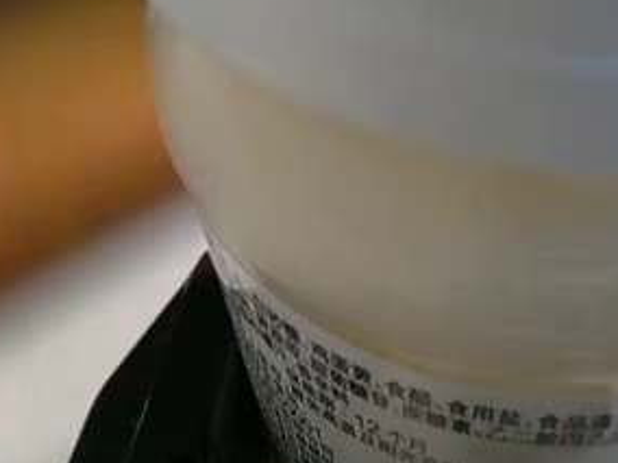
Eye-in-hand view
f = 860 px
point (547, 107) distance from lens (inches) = 1.8
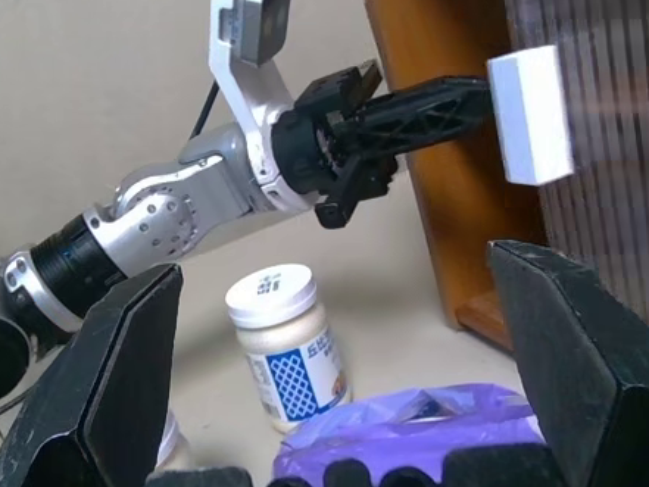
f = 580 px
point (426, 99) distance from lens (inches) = 11.6
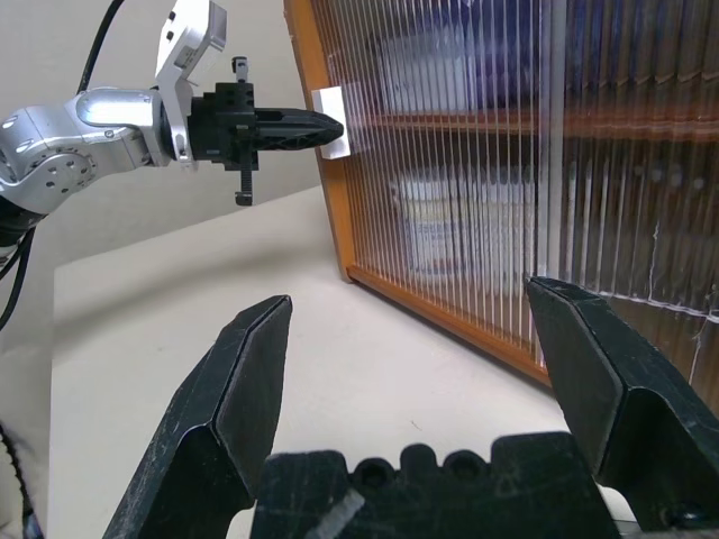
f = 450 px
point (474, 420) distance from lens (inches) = 9.7
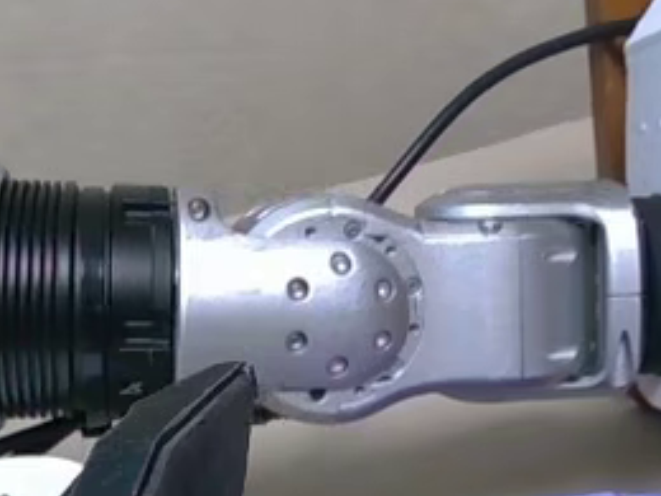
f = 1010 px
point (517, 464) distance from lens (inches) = 13.2
